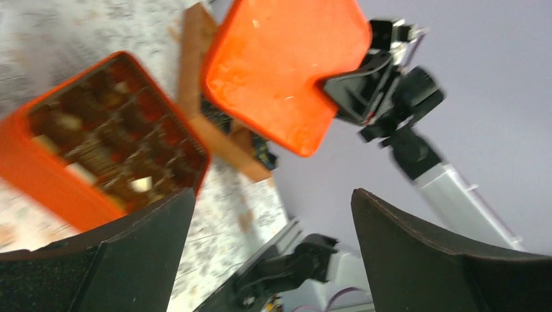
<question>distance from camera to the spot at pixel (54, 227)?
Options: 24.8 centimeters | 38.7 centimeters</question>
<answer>24.8 centimeters</answer>
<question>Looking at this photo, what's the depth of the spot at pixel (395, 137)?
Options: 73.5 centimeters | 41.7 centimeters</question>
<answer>41.7 centimeters</answer>
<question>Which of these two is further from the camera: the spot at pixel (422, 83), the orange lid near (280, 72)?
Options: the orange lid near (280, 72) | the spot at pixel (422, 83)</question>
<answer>the spot at pixel (422, 83)</answer>
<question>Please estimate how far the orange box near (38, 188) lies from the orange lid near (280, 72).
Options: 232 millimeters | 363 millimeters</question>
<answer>232 millimeters</answer>
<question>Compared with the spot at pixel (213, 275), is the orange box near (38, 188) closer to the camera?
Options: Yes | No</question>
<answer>Yes</answer>
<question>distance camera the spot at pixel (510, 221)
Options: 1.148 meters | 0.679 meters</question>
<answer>0.679 meters</answer>
